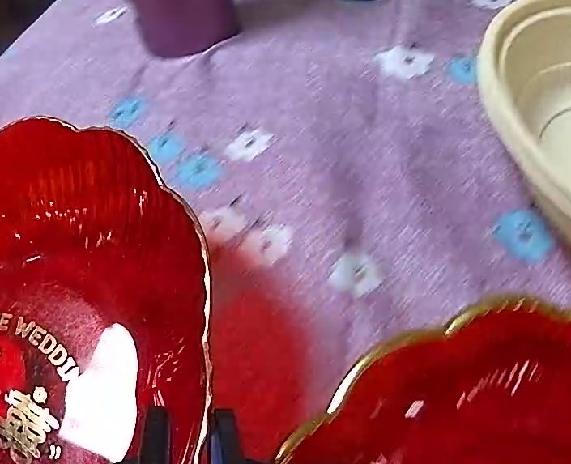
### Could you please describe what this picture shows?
The picture shows shiny, translucent red dishes with gold scalloped rims on a light purple cloth patterned with white and blue flowers, with part of a cream-coloured container and a purple object near the edges.

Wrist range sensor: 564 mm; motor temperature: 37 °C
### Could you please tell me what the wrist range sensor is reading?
The wrist range sensor is reading 564 mm.

### How far away from the viewer does the wedding plate at (x=10, y=332) sit, in mm? Roughly is fine. Digits only.
163

### is the camera less than 380 millimetres away from pixel (x=251, y=152)
True or false?
True

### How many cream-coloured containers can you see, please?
There is one cream-coloured container in view.

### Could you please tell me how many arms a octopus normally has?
An octopus normally has eight arms.

### Between pixel (x=564, y=217) and pixel (x=469, y=168), what's the distance, in mm? Roughly is fine. Digits only.
66

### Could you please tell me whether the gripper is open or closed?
It appears slightly open.

